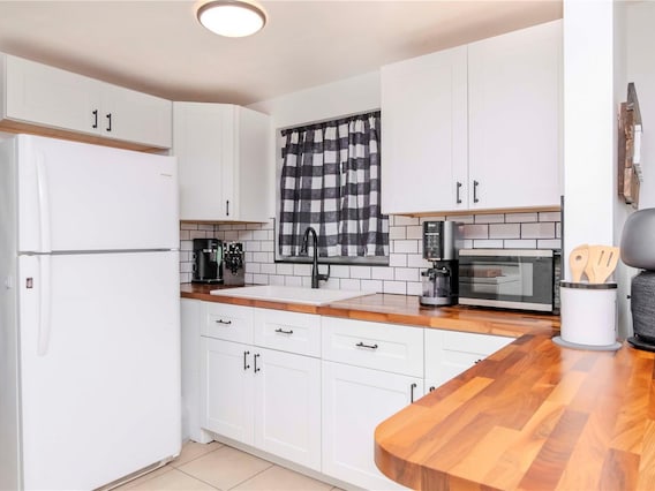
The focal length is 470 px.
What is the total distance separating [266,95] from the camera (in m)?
3.38

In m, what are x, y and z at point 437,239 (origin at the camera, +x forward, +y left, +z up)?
(2.30, -0.54, 0.03)

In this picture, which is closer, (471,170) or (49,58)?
(471,170)

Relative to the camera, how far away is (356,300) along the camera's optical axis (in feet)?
8.44

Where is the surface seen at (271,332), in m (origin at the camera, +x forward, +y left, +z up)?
(2.53, 0.30, -0.47)

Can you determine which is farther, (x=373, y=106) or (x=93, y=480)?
(x=373, y=106)

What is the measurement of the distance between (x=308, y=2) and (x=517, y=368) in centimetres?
176

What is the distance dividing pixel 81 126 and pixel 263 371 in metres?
1.72

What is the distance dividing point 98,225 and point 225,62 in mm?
1208

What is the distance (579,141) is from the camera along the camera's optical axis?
1482 millimetres

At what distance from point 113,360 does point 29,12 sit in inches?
65.7

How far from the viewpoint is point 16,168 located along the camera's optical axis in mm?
2030

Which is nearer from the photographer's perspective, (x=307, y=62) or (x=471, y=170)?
(x=471, y=170)

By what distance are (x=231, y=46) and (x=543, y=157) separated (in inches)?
66.7

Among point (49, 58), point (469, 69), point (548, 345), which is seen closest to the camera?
point (548, 345)

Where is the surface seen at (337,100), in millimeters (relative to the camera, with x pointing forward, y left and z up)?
(3105, -65, 954)

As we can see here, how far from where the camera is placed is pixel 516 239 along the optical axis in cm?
242

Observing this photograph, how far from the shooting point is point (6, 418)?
2.12m

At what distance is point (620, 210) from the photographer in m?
1.63

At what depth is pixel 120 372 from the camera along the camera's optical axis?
7.78 feet

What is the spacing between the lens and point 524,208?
2132 millimetres

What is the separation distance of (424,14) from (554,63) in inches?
24.4

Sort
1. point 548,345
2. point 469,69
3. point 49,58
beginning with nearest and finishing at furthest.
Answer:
point 548,345 → point 469,69 → point 49,58
